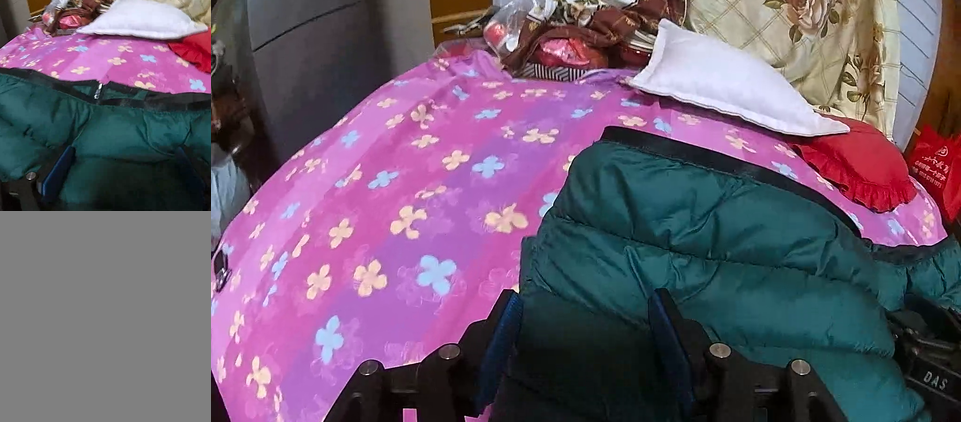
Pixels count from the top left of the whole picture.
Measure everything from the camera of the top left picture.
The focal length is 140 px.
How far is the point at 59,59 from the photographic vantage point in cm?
41.7

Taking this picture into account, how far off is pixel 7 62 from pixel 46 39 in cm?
24.2

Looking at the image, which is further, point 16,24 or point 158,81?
point 16,24

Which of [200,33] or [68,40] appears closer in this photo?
[200,33]

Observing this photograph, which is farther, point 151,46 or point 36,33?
point 36,33

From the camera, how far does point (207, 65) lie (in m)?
0.28

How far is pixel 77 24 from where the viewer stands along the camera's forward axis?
653 millimetres

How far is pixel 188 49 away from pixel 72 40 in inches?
16.66

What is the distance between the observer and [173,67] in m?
0.31

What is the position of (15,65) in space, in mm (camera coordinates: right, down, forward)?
(-368, -159, 478)

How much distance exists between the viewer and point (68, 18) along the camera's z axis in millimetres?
650

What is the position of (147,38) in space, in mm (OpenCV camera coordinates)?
(135, -227, 434)

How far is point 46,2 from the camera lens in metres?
0.87

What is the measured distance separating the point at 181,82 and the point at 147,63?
0.317 ft

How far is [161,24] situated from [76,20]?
464 millimetres

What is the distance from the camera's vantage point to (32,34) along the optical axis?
713 millimetres

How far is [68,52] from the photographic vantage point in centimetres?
44.8
